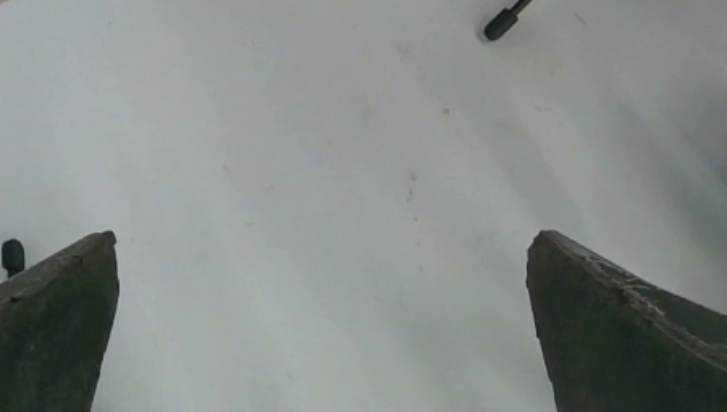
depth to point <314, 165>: 0.440 meters
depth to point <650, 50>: 0.432 meters
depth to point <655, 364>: 0.096 meters
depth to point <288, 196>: 0.436 meters
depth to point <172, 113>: 0.461 meters
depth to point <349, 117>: 0.445 meters
